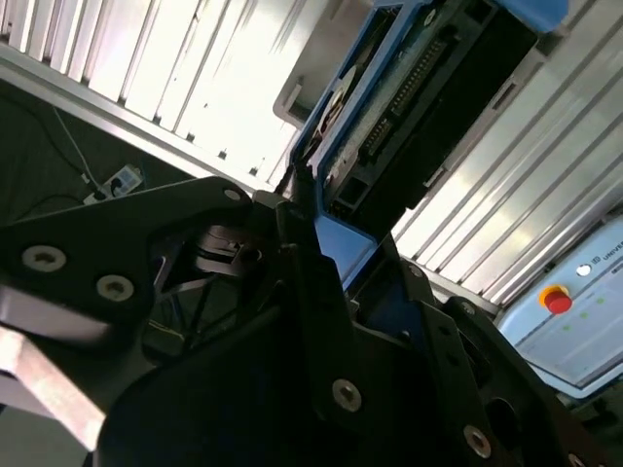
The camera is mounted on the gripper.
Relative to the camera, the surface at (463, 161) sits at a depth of 45 cm.
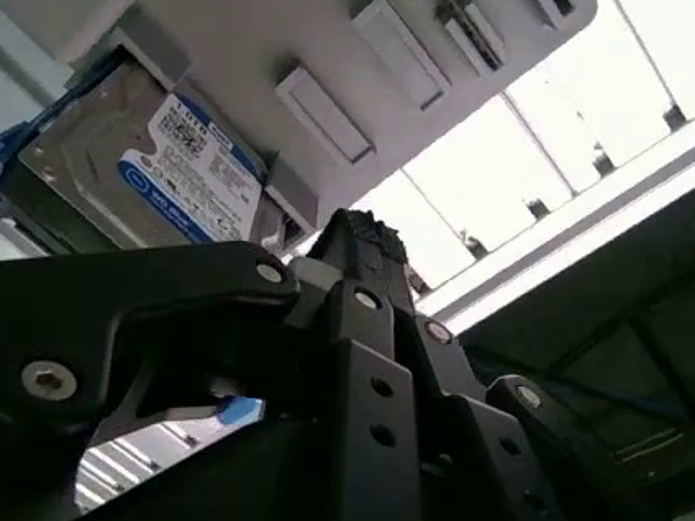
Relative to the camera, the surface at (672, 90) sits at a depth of 34 cm.
